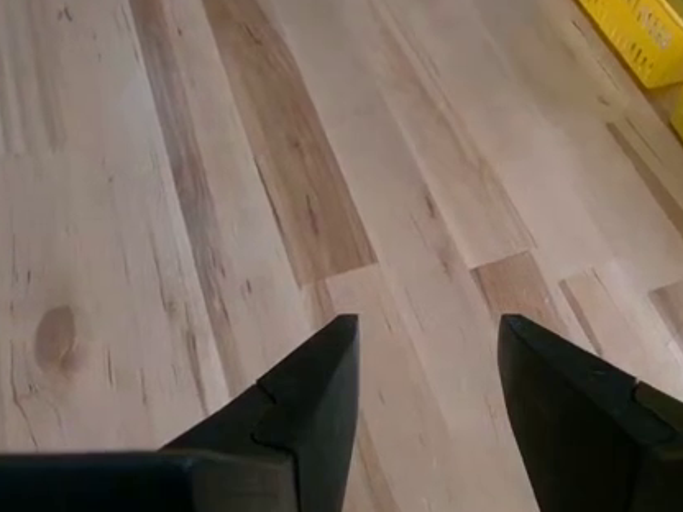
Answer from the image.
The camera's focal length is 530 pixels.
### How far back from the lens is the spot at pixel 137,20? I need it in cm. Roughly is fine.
35cm

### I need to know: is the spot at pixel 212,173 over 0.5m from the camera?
no

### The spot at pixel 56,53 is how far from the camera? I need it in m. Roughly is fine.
0.33m

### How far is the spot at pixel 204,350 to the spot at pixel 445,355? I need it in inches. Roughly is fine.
4in

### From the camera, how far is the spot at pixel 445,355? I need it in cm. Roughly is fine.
26cm

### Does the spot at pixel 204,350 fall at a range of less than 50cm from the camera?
yes

